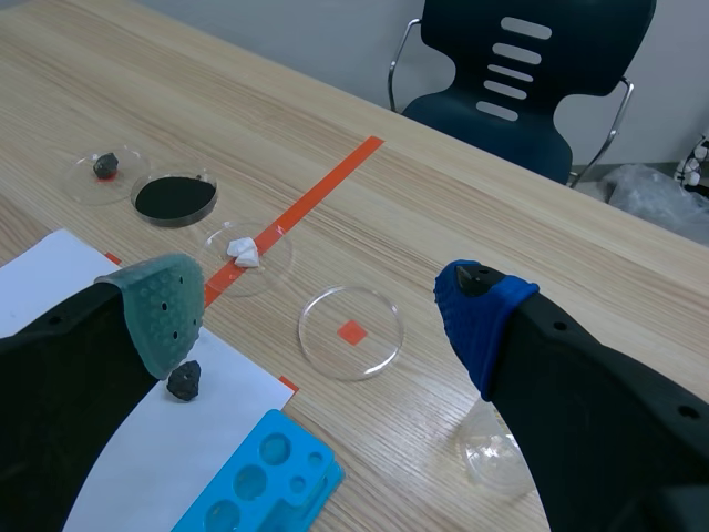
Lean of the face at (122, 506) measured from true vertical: 89°
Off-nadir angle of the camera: 37°
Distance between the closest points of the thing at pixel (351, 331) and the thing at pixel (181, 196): 18.8cm
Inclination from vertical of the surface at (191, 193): 87°
